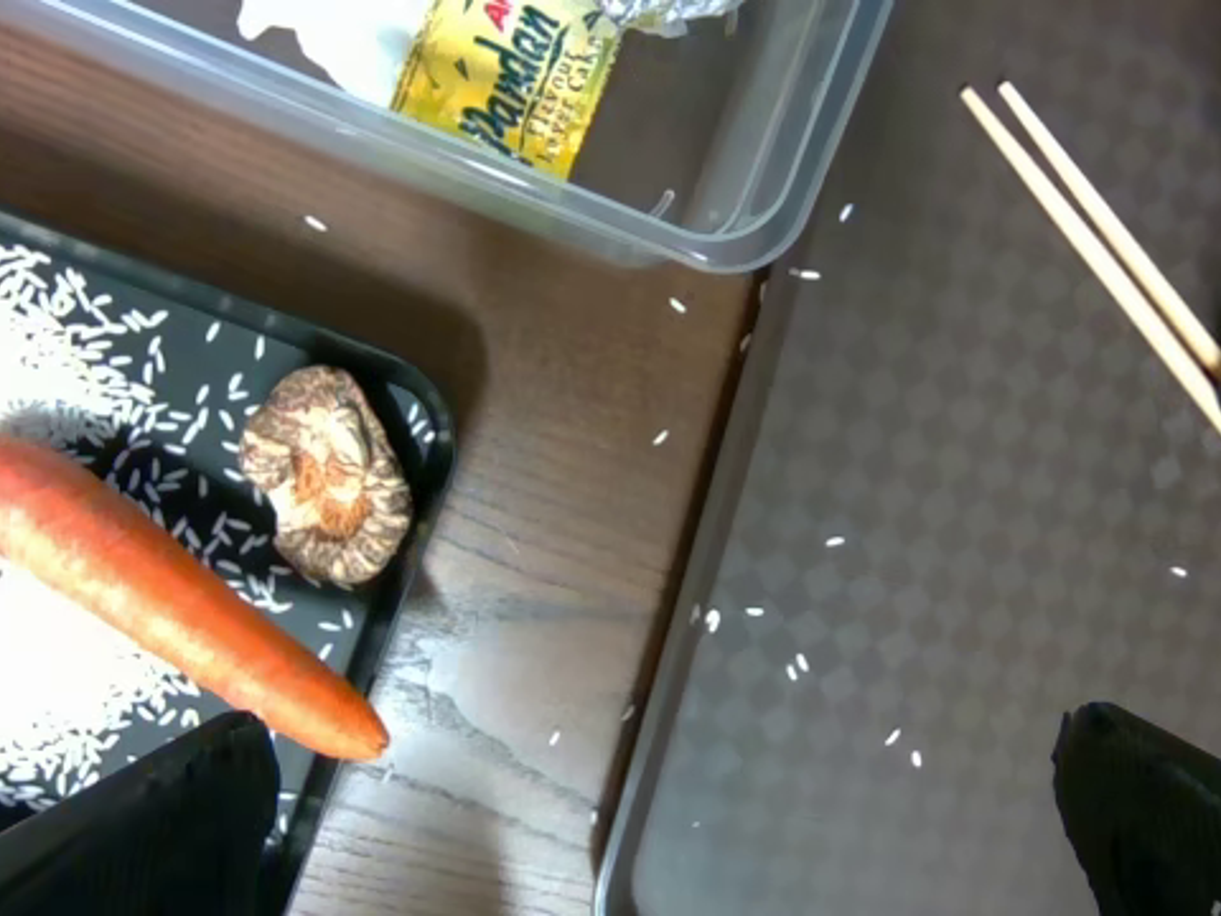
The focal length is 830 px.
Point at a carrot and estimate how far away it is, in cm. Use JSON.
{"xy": [31, 505], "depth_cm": 20.7}
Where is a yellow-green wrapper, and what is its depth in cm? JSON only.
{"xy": [504, 72], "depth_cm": 23.6}
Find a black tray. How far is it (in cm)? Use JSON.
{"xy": [301, 344], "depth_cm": 24.8}
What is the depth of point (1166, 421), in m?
0.309
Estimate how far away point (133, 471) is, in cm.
24.1
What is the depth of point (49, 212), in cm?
23.7
